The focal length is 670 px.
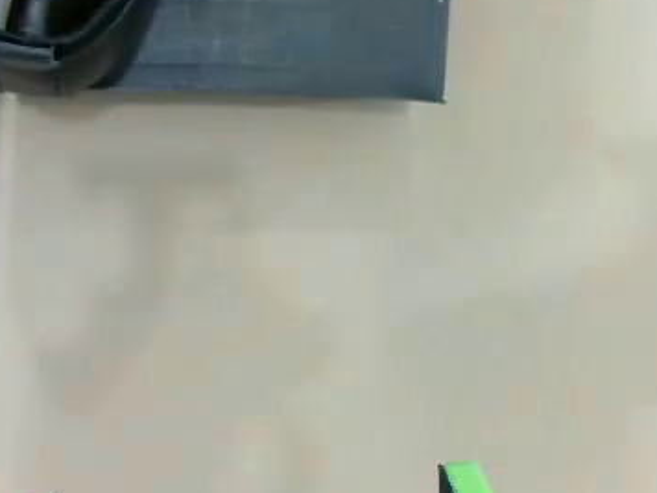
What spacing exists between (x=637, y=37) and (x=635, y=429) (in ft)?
0.902

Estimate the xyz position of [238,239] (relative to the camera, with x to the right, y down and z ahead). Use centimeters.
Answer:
(-4.9, -0.4, 36.6)

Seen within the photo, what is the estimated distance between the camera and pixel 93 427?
348 mm

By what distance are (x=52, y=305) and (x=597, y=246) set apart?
0.339 meters

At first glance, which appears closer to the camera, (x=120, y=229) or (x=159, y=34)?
(x=159, y=34)

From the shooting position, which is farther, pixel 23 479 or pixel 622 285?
pixel 622 285

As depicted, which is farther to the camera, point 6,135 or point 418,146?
point 418,146

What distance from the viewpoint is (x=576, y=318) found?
419mm

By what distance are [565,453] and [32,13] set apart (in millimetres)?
405

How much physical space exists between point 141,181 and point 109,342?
90 mm

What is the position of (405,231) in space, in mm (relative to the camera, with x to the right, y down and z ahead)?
(45, -9, 389)

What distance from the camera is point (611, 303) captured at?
1.396ft

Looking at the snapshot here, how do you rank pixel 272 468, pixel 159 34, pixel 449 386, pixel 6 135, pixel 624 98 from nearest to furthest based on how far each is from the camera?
1. pixel 159 34
2. pixel 6 135
3. pixel 272 468
4. pixel 449 386
5. pixel 624 98

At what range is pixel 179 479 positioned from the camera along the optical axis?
36.0 centimetres

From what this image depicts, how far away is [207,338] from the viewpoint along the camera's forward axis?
36.3 cm

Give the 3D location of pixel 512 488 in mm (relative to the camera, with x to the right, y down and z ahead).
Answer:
(124, 156, 411)

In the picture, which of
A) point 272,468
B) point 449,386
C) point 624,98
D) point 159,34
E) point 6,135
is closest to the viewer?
point 159,34

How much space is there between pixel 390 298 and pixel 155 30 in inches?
7.78

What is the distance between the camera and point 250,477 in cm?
37.0

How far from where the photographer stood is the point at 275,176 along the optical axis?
370mm

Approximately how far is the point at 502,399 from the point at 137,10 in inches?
12.20

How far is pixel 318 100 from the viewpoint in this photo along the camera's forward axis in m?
0.375

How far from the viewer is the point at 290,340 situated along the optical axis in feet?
1.226
